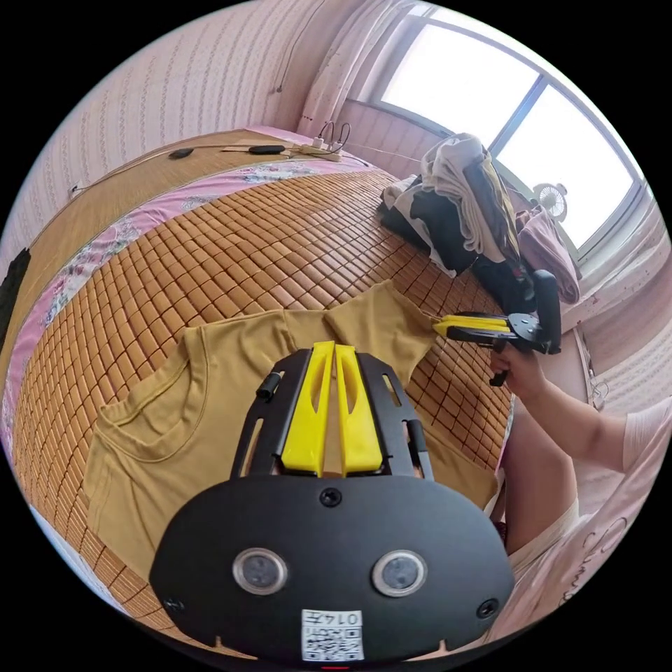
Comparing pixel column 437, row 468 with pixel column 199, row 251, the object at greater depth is pixel column 199, row 251.
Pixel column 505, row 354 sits 9.9in from the camera.
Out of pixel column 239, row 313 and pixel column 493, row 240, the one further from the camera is pixel column 493, row 240.
